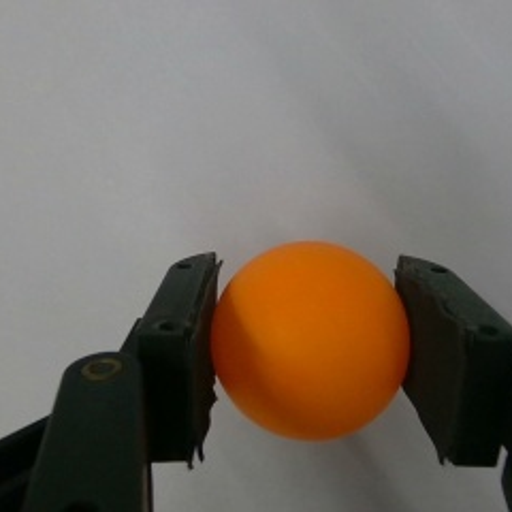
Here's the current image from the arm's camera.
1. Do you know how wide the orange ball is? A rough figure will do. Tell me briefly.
Around 4 cm across.
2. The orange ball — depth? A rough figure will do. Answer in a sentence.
It's 8 cm away.
